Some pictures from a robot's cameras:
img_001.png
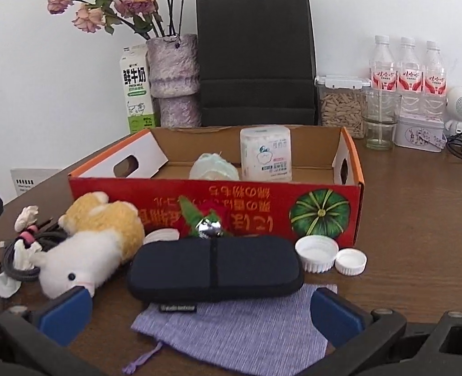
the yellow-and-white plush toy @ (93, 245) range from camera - 27.6 centimetres
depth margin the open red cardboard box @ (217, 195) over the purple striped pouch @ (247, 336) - 10.2 centimetres
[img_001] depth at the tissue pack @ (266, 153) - 42.8 centimetres
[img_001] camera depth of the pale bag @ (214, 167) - 41.1 centimetres
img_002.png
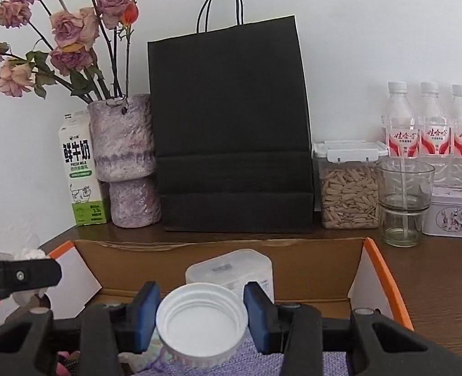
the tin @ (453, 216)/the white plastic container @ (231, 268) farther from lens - the tin
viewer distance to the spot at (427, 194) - 40.5 centimetres
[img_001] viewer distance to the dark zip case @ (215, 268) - 25.4 centimetres
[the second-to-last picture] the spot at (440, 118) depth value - 63.9 centimetres
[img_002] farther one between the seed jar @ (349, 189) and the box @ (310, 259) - the seed jar
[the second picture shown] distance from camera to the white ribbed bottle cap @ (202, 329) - 11.4 centimetres
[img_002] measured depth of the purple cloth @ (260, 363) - 19.3 centimetres
